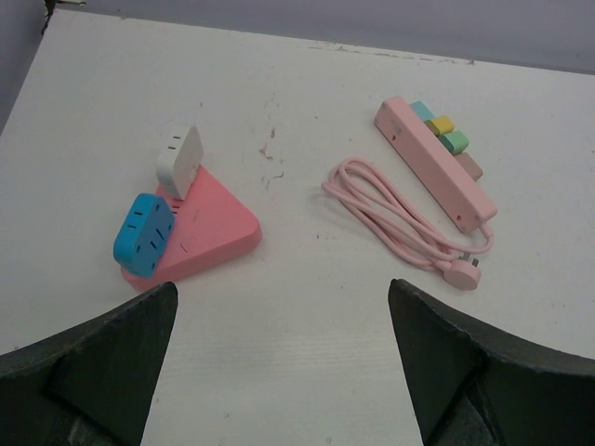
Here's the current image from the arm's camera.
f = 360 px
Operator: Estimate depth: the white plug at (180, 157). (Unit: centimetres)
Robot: It's 33.0cm away.
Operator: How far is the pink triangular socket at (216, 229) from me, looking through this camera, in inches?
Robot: It's about 13.7in away.
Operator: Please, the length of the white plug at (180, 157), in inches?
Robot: 2.7in.
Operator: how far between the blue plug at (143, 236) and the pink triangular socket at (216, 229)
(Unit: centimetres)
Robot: About 7.2cm apart.
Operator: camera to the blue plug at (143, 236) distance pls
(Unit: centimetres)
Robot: The depth is 29.2cm.
